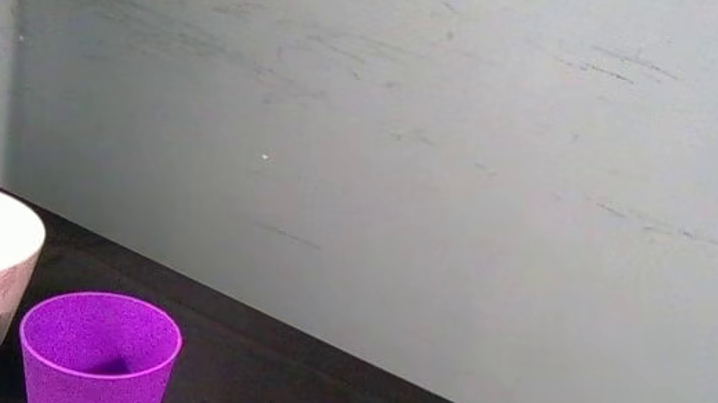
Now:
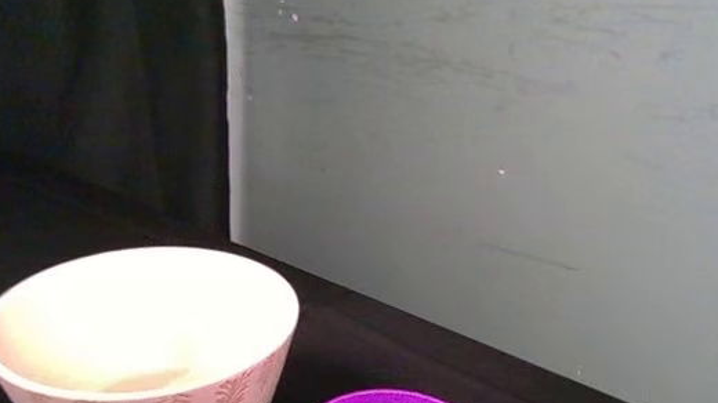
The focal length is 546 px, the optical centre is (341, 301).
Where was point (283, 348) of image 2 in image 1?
[26, 267]
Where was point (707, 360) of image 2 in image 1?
[406, 327]
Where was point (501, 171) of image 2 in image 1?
[265, 156]
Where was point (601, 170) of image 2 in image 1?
[341, 167]
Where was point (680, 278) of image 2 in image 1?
[391, 261]
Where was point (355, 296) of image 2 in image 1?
[111, 244]
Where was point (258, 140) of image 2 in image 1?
[29, 84]
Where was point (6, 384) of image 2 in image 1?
out of view
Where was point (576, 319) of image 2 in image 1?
[316, 290]
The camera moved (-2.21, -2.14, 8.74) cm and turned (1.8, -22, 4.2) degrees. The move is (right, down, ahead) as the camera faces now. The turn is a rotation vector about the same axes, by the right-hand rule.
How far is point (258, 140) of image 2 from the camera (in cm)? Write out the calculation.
Same point in image 1: (29, 84)
Lens distortion: small
Without the rotation = (29, 84) rotated by (-1.8, 22, -4.2) degrees = (257, 143)
Shift in y = 143 − 140 = 3 px, too small to triangulate
Depth ≈ 83.8 cm
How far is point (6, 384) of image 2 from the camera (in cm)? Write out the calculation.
Same point in image 1: out of view, so can't triangulate
Depth ≈ 19.7 cm
